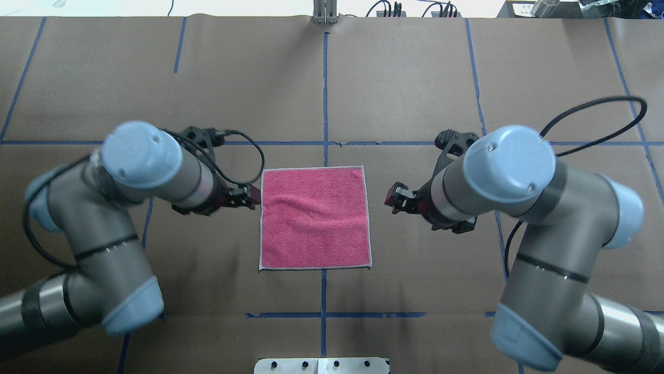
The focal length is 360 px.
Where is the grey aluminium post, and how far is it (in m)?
(324, 11), 0.989 m
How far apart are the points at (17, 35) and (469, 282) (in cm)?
134.5
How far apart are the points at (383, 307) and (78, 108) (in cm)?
90.1
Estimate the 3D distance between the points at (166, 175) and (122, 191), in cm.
5.6
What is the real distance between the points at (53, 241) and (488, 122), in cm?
106.3
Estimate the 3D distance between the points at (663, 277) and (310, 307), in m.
0.770
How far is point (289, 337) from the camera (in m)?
0.739
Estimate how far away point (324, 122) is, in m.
0.923
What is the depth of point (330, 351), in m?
0.733
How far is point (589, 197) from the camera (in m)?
0.376
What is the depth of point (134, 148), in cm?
41.8
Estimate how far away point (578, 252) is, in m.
0.376
